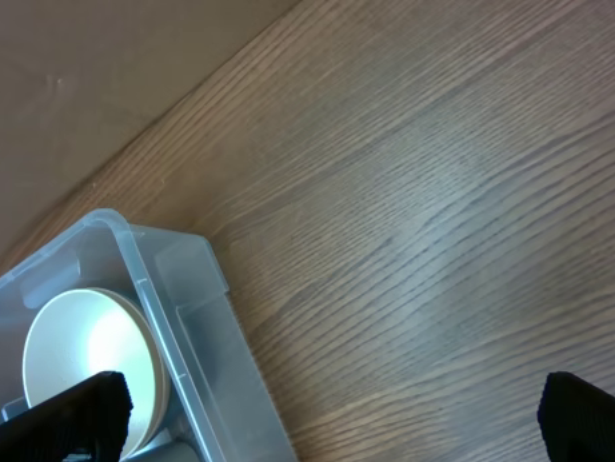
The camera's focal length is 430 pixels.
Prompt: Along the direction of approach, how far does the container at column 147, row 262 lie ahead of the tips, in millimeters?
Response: 235

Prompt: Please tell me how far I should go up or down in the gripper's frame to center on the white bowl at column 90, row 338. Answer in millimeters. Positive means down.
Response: 206

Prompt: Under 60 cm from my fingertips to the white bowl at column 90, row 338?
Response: Yes

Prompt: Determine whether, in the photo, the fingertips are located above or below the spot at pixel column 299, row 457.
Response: Above

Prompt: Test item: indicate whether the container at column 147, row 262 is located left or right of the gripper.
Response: left

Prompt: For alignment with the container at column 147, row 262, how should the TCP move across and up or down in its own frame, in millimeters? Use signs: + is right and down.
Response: [-147, 90]

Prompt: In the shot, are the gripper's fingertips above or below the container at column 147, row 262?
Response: Below

